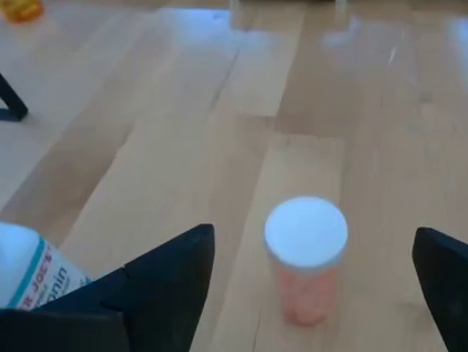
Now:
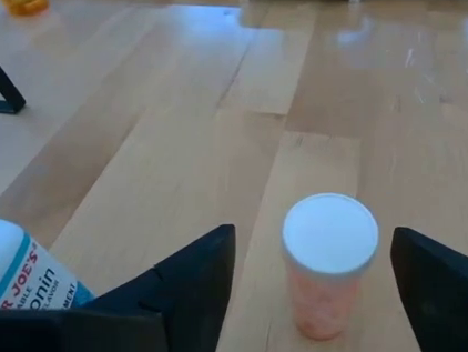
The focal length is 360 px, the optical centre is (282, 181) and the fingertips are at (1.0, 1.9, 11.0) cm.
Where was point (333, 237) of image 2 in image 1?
[308, 234]
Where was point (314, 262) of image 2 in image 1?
[293, 257]
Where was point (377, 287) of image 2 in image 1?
[353, 277]
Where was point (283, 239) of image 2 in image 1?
[265, 237]
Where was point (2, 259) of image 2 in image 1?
[23, 261]
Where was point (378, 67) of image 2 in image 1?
[363, 67]
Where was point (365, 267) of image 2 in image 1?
[337, 260]
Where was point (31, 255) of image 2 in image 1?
[46, 256]
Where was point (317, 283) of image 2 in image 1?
[297, 276]
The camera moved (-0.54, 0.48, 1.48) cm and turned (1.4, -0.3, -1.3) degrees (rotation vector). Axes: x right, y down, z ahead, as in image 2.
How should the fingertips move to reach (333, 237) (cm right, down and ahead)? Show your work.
In image 1: (308, 234)
Lens distortion: small
With the camera's turn undone = (308, 234) rotated by (-1.4, 0.3, 1.3) degrees = (309, 244)
Disparity in x = 309 - 333 = -24 px
Pixels from centre = 309 - 282 = 27 px
Depth = (focal length * move right - pixels from centre * move ahead) / disparity = (360 * (-0.54) - 27 * 1.48) / (-24) = (-194.4 - 39.96) / (-24) = -234.36 / (-24) = 9.8 cm
Right of the camera = (x - centre x) * depth / focal length = (333 - 282) * 9.8 / 360 = 1.4 cm
Down from the camera = (y - centre y) * depth / focal length = (237 - 181) * 9.8 / 360 = 1.5 cm
Offset = (right, down, depth) - fingertips = (1.4, 1.5, 9.8) - (1.0, 1.9, 11.0) = (0.4, -0.4, -1.2) cm
Would closing now pinch that exact spot? yes
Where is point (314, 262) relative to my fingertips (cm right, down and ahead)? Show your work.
In image 1: (293, 257)
Lens distortion: small
With the camera's turn undone = (293, 257) rotated by (-1.4, 0.3, 1.3) degrees = (293, 267)
Disparity in x = 293 - 314 = -21 px
Pixels from centre = 293 - 282 = 11 px
Depth = (focal length * move right - pixels from centre * move ahead) / disparity = (360 * (-0.54) - 11 * 1.48) / (-21) = (-194.4 - 16.28) / (-21) = -210.68 / (-21) = 10.0 cm
Right of the camera = (x - centre x) * depth / focal length = (314 - 282) * 10.0 / 360 = 0.9 cm
Down from the camera = (y - centre y) * depth / focal length = (262 - 181) * 10.0 / 360 = 2.2 cm
Offset = (right, down, depth) - fingertips = (0.9, 2.2, 10.0) - (1.0, 1.9, 11.0) = (-0.1, 0.3, -1.0) cm
Would closing now pinch that exact spot? yes
